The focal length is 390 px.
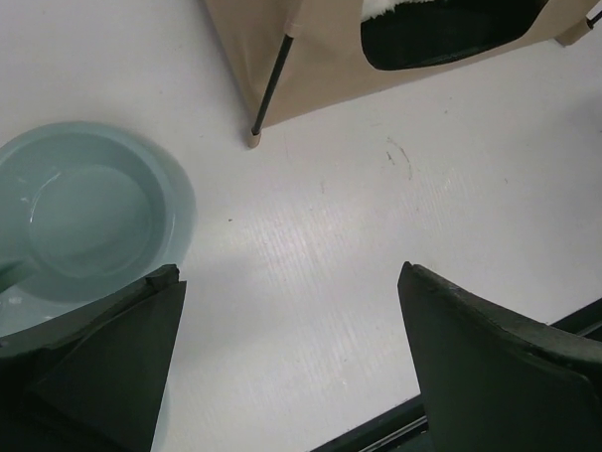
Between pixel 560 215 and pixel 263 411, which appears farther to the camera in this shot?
pixel 560 215

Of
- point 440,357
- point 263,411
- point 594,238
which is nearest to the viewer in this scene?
point 440,357

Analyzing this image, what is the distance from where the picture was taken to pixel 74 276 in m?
0.30

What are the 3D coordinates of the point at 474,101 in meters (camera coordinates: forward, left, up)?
(0.423, -0.188, 0.135)

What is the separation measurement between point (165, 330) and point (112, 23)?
0.32m

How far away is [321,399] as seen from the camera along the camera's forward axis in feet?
1.19

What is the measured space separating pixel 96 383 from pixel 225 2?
297mm

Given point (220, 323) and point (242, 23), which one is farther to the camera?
point (220, 323)

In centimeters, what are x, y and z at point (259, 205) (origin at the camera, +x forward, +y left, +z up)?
(35.7, 3.8, 1.9)

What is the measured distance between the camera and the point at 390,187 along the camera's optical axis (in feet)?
1.28

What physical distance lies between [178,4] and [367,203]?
0.828ft

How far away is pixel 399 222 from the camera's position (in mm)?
392

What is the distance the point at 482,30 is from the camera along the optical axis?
1.320 ft

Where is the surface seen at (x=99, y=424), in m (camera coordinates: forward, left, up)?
(0.084, 0.044, -0.044)

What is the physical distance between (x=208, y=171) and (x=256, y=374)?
18.7 cm

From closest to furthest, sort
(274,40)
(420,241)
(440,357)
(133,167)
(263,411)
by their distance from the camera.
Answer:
(440,357) < (274,40) < (133,167) < (263,411) < (420,241)

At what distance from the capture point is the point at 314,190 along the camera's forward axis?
14.62 inches

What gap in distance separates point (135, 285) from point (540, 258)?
45.0 cm

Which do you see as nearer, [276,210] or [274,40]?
[274,40]

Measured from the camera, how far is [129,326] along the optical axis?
3.91 inches

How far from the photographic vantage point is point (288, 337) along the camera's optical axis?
35.7 cm

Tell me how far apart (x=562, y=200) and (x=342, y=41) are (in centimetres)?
33.9

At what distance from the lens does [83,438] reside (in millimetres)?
78
